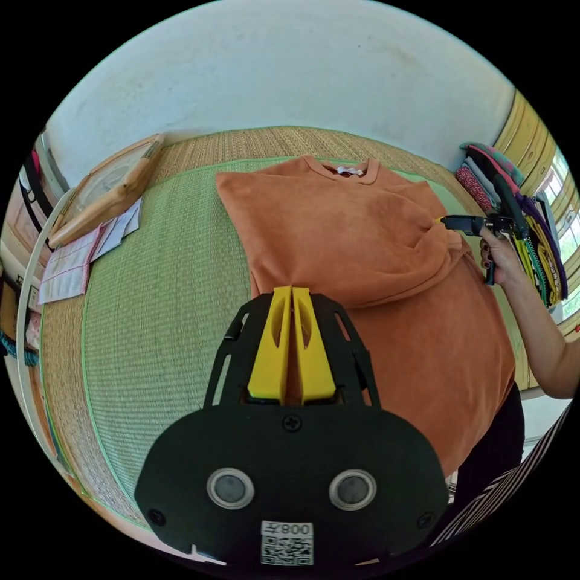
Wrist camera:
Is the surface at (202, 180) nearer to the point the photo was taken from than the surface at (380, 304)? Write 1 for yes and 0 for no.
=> 0
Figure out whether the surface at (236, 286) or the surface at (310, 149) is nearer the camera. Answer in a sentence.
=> The surface at (236, 286) is the nearer one.
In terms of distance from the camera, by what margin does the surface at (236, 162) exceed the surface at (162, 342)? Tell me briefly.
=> Looks like 15.9 cm.
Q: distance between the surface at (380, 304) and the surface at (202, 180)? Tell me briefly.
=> Around 46.7 cm.
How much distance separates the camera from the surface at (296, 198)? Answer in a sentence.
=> The camera is 27.8 cm from the surface at (296, 198).
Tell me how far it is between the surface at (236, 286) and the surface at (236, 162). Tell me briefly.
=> Just about 36.7 cm.
